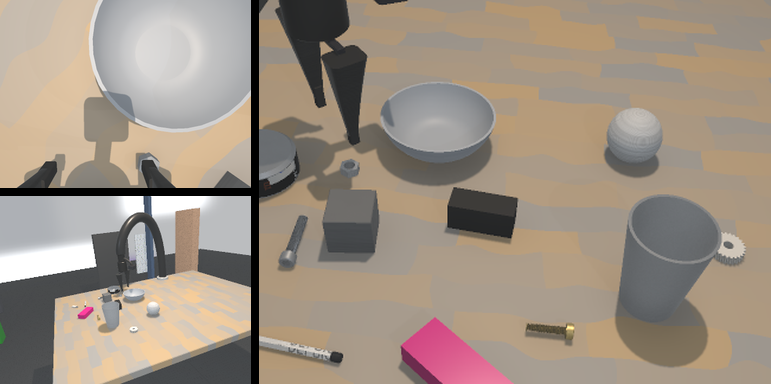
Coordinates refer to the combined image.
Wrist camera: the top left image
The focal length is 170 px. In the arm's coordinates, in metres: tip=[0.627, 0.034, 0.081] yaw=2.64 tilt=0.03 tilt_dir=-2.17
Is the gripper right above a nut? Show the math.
Nut: at (147, 157)
Going straight down, the gripper lands at: (100, 151)
Gap right in the picture ≈ 0.048 m
Gap up in the picture ≈ -0.004 m
Picture right, in the arm's axes = (cos(yaw), sin(yaw)) = (cos(2.64), sin(2.64)) = (-0.877, 0.481)
Picture up, in the arm's axes = (-sin(yaw), cos(yaw)) = (-0.481, -0.877)
Move = gap right * picture right + gap up * picture up = 0.048 * (-0.877, 0.481) + (-0.004) * (-0.481, -0.877) = (-0.040, 0.027) m
New position = tip + move = (0.627, 0.034) + (-0.040, 0.027) = (0.587, 0.061) m
Distance to move = sqrt((-0.040)^2 + 0.027^2) = 0.048 m
Lined up (within 0.02 m)? 0.048 >= 0.02, so no
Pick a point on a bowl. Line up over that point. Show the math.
Bowl: at (179, 52)
Going straight down, the gripper lands at: (100, 151)
Gap right in the picture ≈ 0.080 m
Gap up in the picture ≈ 0.100 m
Picture right, in the arm's axes = (cos(yaw), sin(yaw)) = (cos(2.64), sin(2.64)) = (-0.877, 0.481)
Picture up, in the arm's axes = (-sin(yaw), cos(yaw)) = (-0.481, -0.877)
Move = gap right * picture right + gap up * picture up = 0.080 * (-0.877, 0.481) + 0.100 * (-0.481, -0.877) = (-0.118, -0.049) m
New position = tip + move = (0.627, 0.034) + (-0.118, -0.049) = (0.509, -0.015) m
Distance to move = sqrt((-0.118)^2 + (-0.049)^2) = 0.128 m
Already lined up (within 0.02 m)? 0.128 >= 0.02, so no
